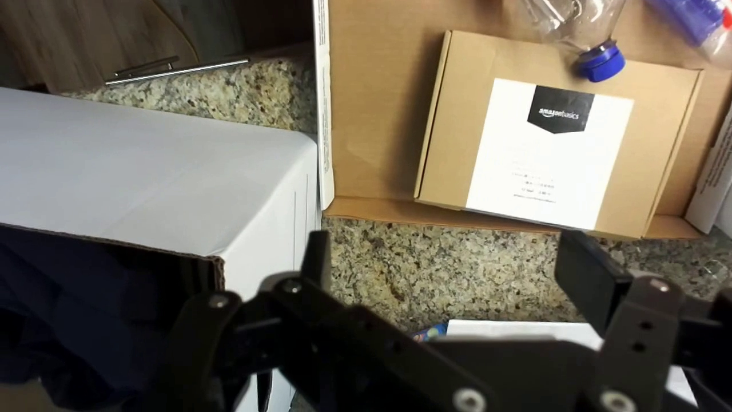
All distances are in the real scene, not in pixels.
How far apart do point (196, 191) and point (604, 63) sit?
34.6 centimetres

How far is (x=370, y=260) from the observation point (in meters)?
0.519

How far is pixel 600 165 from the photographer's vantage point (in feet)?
1.305

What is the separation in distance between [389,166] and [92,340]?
305mm

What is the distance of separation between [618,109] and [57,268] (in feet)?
1.524

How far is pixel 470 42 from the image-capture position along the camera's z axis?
375 millimetres

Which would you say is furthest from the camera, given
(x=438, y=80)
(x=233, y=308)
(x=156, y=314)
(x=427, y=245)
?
(x=427, y=245)

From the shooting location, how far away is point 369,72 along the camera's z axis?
41.7 centimetres

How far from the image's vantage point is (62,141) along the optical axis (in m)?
0.356

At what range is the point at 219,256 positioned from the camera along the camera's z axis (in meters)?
0.233

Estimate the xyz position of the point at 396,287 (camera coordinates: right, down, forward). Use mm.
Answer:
(35, 103, 534)

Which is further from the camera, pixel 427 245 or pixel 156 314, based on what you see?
pixel 427 245

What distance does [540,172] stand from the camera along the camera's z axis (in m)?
0.409

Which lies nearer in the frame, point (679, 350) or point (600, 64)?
point (679, 350)

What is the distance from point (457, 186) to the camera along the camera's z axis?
41.6 cm

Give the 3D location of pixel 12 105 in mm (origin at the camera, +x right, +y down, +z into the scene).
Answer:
(-359, -102, 424)

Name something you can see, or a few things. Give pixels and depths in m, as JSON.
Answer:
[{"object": "blue cap", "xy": [601, 63], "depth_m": 0.357}, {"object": "shallow cardboard tray", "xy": [374, 115], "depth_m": 0.434}, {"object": "small brown carton", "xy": [548, 154], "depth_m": 0.401}, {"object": "purple-blue bottle", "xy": [688, 23], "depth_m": 0.362}]

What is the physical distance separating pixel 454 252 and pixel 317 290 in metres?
0.407
